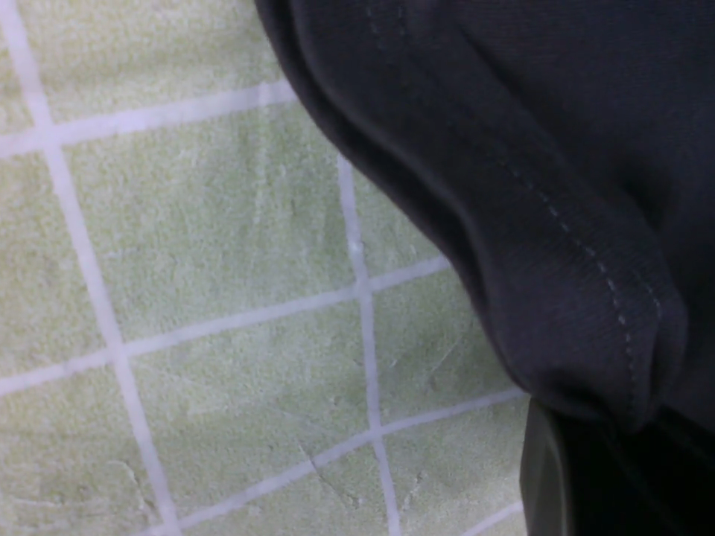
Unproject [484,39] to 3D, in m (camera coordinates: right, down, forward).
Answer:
(0.022, -0.040, 0.120)

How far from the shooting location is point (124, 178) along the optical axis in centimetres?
11.0

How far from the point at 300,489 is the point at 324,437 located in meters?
0.014

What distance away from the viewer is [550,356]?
10.1 cm

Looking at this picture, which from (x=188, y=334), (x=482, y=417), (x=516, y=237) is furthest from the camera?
(x=482, y=417)

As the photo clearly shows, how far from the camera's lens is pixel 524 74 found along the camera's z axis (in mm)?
124

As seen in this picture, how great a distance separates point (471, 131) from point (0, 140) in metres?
0.073

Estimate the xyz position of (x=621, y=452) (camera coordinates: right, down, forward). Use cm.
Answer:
(3.8, 2.7, 9.9)

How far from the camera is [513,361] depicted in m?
0.103

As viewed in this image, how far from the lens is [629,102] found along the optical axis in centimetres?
13.5

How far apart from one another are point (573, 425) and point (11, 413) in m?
0.095

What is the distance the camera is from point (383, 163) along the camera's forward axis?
114 mm

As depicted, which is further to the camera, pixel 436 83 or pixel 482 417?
pixel 482 417

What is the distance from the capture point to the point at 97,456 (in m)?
0.127

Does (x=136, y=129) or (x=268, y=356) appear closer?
(x=136, y=129)

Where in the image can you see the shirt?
(558, 187)

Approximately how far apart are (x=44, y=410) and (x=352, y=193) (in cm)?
6.9

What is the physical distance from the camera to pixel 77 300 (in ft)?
0.375
